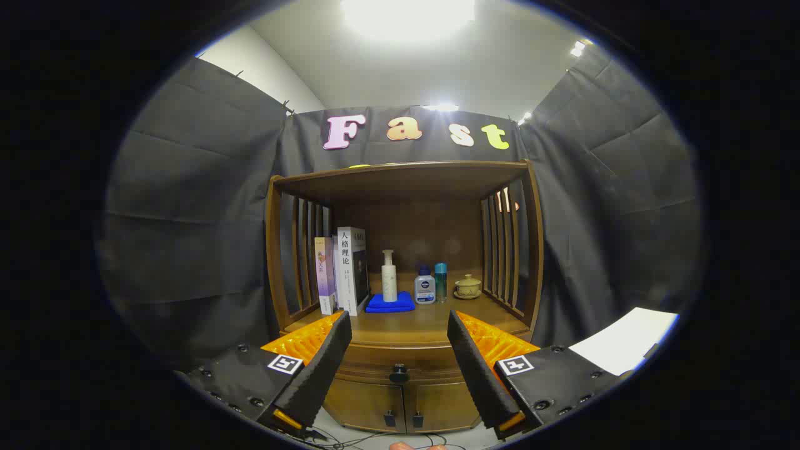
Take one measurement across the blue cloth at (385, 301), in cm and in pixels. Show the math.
Real size ≈ 12.1 cm
Opposite edges: (368, 303), (412, 300)
Apparent size = √((412 − 368)² + (303 − 300)²) = 44 px
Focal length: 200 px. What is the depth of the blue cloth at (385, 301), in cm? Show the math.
Distance from the camera = focal length × real size / apparent size = 200 × 12.1 / 44 = 55.0 cm
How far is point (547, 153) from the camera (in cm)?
102.6
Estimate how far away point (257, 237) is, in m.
0.81
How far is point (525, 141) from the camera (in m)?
1.25
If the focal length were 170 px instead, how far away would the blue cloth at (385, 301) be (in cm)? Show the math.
Distance from the camera = focal length × real size / apparent size = 170 × 12.1 / 44 = 46.8 cm
